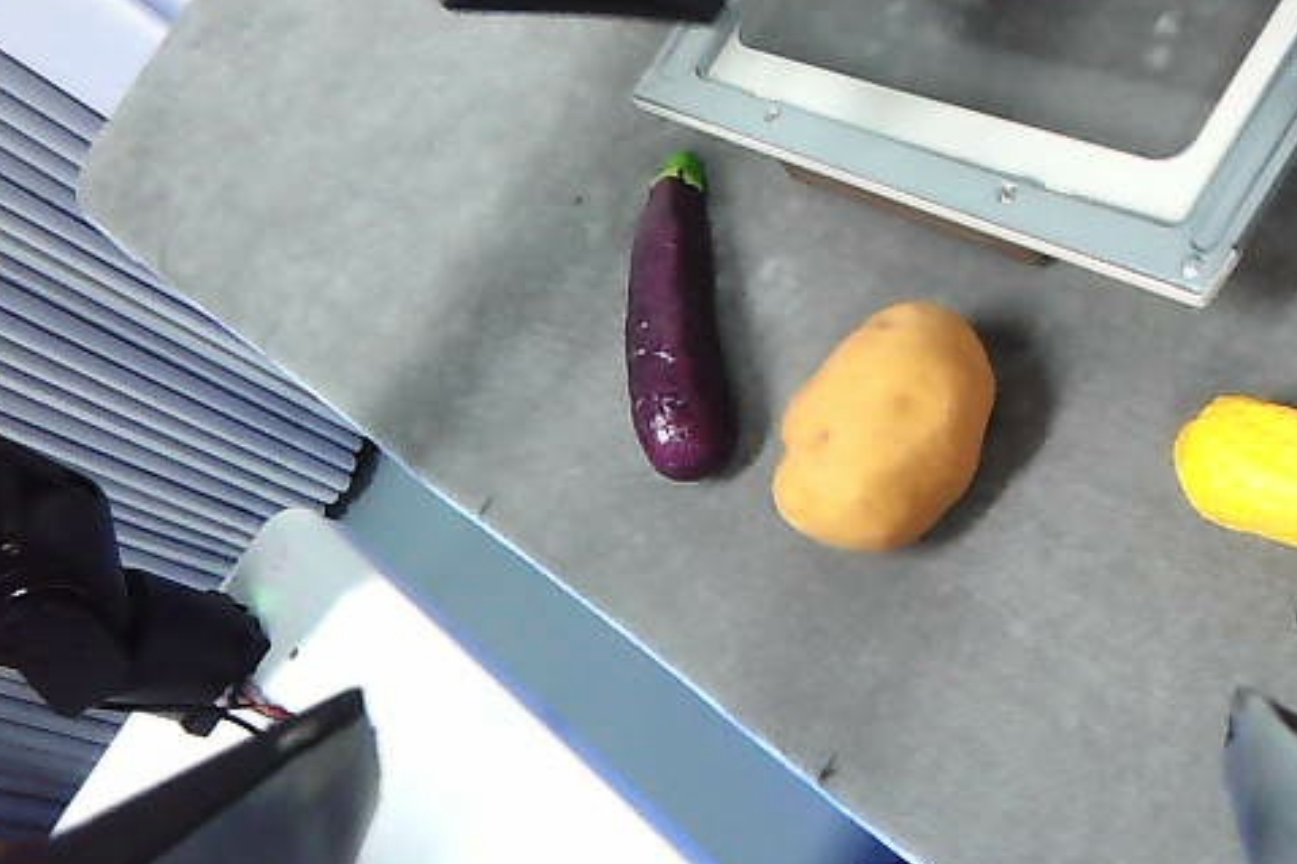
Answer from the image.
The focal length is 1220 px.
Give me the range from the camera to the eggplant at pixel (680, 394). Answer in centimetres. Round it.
47 centimetres.
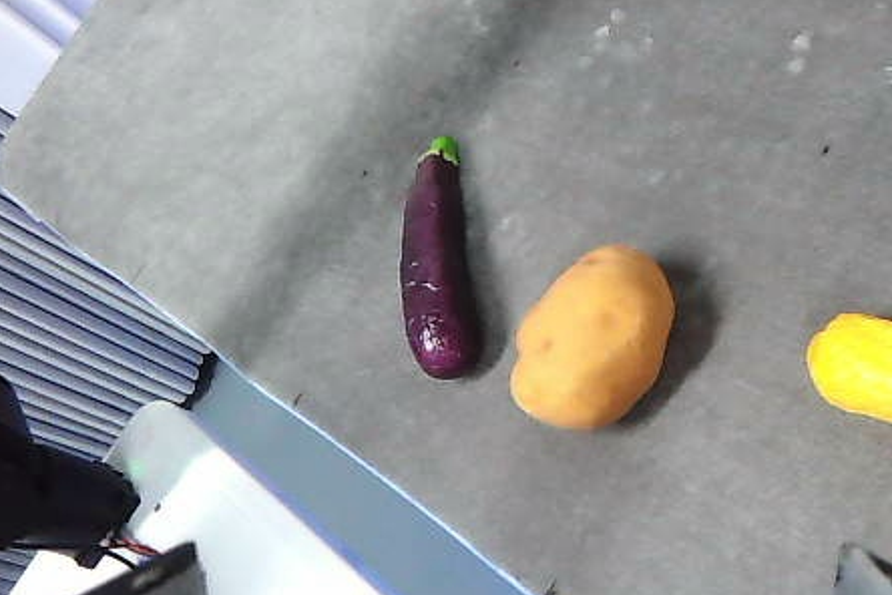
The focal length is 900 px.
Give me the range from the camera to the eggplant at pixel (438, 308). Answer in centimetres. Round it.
47 centimetres.
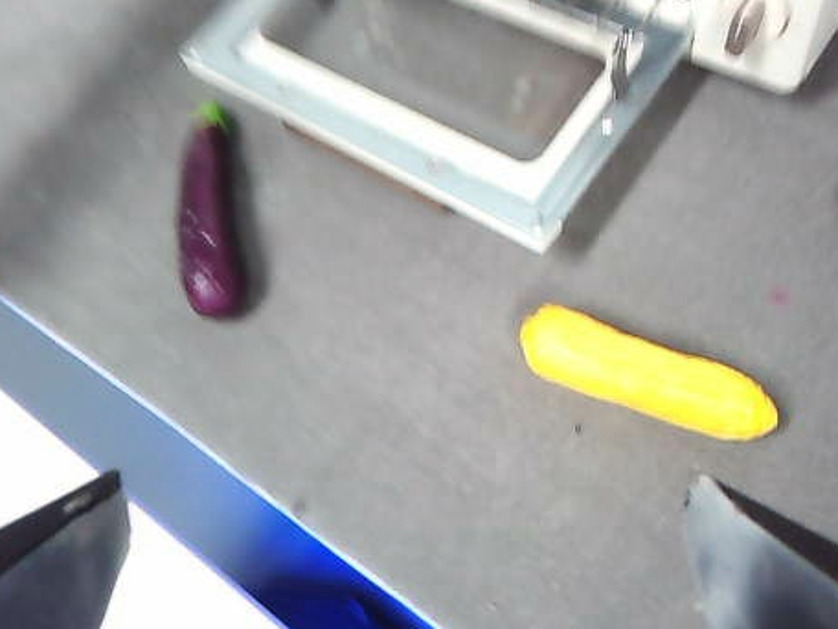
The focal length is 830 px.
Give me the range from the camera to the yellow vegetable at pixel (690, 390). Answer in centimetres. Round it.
41 centimetres.
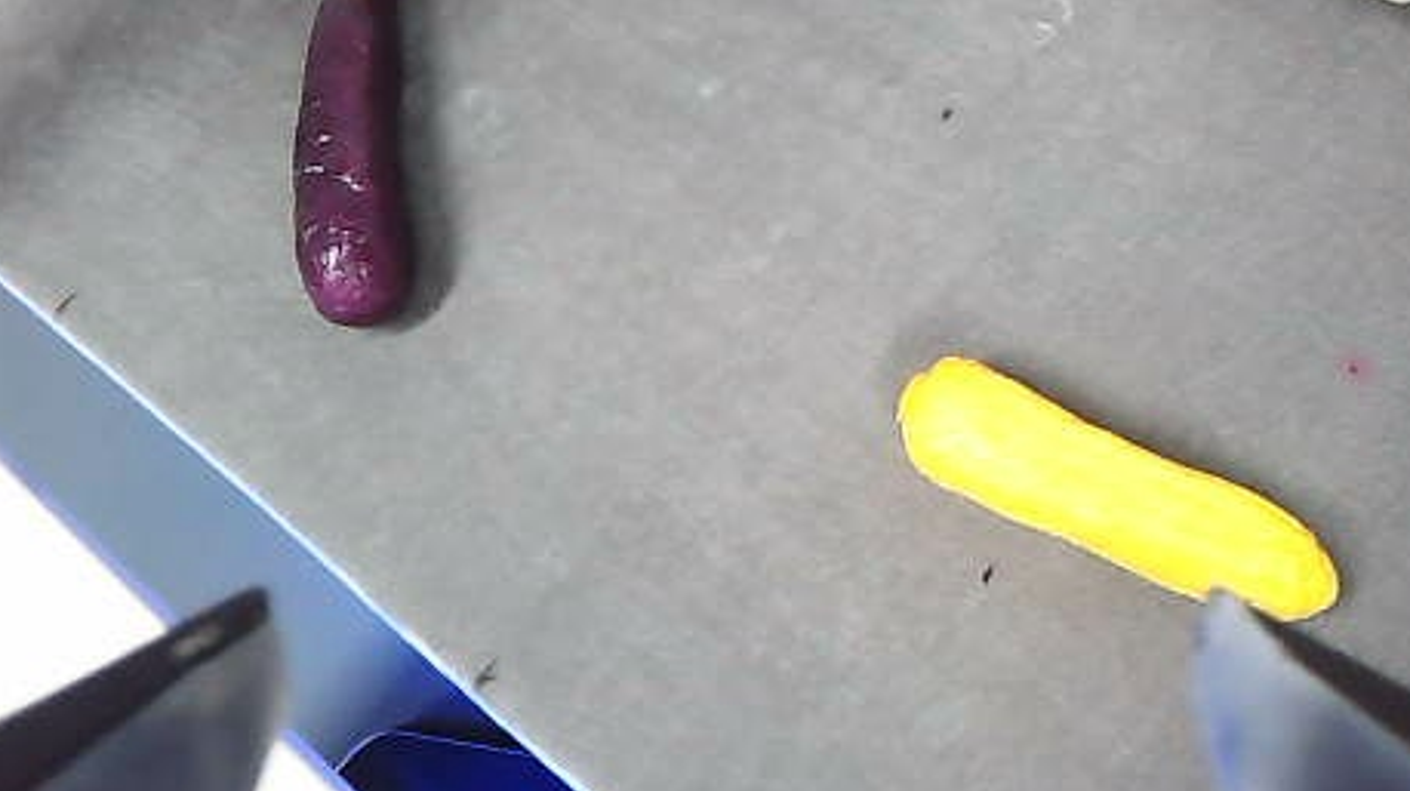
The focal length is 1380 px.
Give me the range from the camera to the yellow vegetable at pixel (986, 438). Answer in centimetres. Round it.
41 centimetres.
